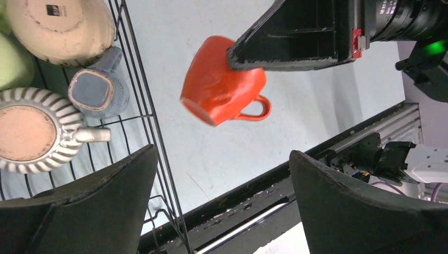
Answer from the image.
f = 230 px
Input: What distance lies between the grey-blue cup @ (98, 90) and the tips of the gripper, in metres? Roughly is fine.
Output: 0.18
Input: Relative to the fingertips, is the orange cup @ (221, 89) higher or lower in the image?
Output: higher
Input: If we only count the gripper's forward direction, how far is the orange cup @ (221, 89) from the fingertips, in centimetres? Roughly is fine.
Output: 5
